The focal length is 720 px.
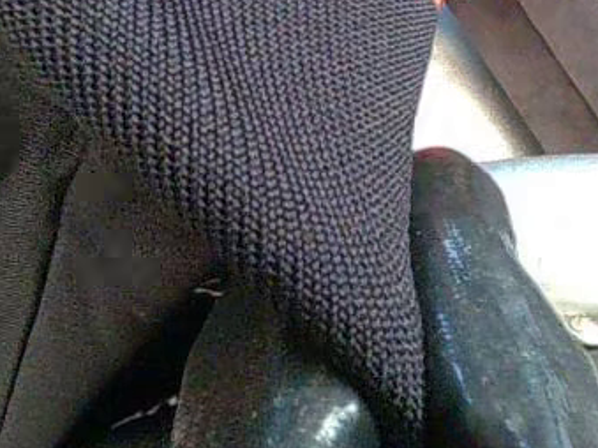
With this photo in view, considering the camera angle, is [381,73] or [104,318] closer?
[381,73]

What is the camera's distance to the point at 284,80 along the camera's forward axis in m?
0.063

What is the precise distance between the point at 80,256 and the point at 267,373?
0.045 meters

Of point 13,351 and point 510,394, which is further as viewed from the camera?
point 13,351

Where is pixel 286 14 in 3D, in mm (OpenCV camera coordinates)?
(-1, -19, 65)

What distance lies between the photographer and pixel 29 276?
102 millimetres

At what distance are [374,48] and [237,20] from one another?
0.015m

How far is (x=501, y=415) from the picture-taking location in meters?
0.058

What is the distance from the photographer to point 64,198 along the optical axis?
3.67 inches

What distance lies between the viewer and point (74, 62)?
58 millimetres

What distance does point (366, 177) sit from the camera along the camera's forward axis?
0.063 m

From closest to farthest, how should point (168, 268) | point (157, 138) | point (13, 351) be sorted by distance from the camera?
point (157, 138) < point (168, 268) < point (13, 351)

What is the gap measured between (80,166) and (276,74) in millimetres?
34

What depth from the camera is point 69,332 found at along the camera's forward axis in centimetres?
10.2

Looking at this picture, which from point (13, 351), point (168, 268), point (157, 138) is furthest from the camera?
point (13, 351)

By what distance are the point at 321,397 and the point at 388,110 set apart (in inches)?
1.06

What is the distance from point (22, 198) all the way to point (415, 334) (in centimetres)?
6.0

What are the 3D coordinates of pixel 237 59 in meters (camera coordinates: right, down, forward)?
(-0.005, -0.014, 0.061)

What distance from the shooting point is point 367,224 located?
0.201 ft

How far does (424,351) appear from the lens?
6.3 cm

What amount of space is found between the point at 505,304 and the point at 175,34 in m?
0.037

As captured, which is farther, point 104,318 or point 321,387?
point 104,318

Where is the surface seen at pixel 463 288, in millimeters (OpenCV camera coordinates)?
(14, 6, 64)
